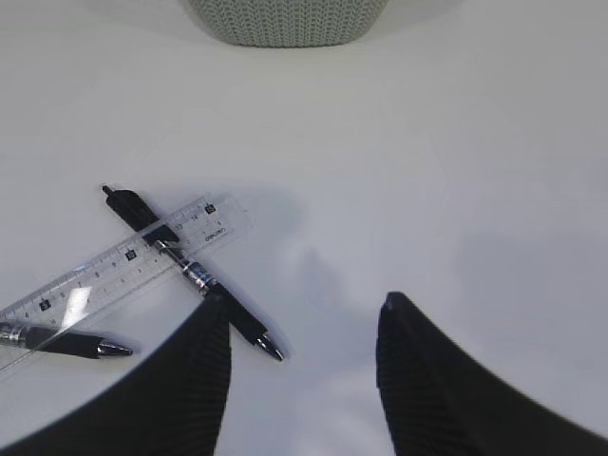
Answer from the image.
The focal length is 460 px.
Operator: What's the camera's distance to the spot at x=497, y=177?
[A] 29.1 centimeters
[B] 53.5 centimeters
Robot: A
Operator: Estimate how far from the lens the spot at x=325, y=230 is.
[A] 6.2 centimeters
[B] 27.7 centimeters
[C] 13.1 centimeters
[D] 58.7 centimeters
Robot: B
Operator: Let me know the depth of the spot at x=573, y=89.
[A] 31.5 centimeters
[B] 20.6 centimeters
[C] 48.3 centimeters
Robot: A
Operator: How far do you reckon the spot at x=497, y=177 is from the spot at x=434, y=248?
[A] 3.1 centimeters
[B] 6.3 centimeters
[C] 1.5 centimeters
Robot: B
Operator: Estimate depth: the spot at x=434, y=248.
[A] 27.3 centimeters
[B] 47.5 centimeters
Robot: A
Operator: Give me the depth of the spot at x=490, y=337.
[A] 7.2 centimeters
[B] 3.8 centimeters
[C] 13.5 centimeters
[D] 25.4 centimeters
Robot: D
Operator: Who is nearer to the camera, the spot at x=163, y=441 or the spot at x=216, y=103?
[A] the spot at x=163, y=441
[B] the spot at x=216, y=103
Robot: A
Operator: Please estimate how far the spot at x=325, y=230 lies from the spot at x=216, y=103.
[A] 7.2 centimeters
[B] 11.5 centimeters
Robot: B
